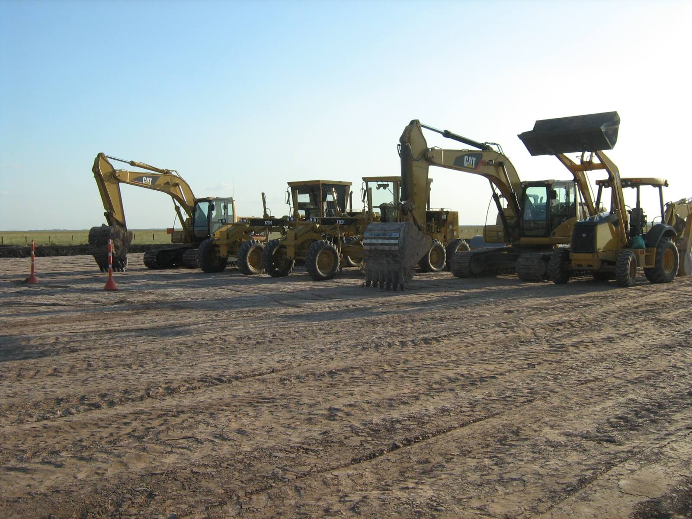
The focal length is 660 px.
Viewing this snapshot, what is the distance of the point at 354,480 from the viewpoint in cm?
387

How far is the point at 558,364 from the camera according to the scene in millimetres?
6812

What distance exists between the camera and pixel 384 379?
6.20 metres

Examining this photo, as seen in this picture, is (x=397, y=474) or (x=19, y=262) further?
(x=19, y=262)

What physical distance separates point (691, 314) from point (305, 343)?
631 centimetres

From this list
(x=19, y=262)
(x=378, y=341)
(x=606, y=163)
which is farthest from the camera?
(x=19, y=262)

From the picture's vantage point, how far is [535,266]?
607 inches

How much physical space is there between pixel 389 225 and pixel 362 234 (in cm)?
414

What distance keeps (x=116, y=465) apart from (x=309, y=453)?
1.19 meters

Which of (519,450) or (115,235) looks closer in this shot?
(519,450)

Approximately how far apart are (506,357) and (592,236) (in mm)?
8049

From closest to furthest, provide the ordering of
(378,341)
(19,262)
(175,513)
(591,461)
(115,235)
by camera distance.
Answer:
(175,513) < (591,461) < (378,341) < (115,235) < (19,262)

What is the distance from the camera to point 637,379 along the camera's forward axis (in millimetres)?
6184

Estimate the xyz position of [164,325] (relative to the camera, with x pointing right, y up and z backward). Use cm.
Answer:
(-263, -96, -957)

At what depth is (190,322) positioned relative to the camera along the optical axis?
9836 mm

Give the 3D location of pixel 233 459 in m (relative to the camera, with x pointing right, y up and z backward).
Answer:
(-0.71, -1.26, -4.16)

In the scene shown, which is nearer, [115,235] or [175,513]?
[175,513]

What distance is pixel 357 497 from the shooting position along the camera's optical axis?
3648mm

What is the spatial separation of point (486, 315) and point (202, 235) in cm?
1503

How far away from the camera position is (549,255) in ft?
51.4

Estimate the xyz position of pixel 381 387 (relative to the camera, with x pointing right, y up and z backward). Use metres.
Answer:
(0.32, -1.14, -5.88)

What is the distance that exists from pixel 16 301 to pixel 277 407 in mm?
9490

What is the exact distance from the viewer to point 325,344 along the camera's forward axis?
26.1 feet
